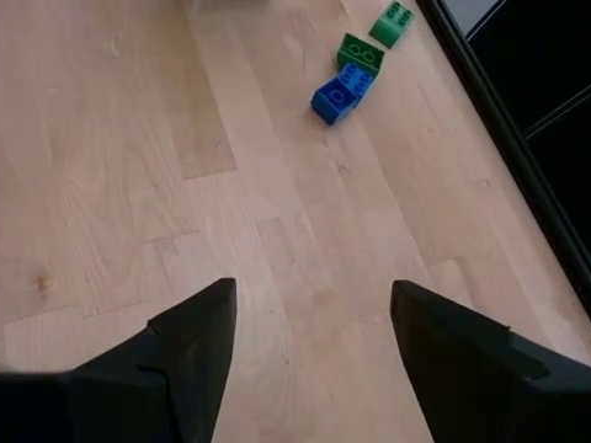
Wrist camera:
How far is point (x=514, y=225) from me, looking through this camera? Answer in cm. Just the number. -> 42
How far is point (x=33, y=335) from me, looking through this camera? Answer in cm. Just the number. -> 25
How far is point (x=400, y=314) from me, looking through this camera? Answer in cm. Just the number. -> 10
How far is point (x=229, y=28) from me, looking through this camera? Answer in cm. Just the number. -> 40
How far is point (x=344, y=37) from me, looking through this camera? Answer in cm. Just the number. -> 42
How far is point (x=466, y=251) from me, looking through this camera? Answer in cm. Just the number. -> 39
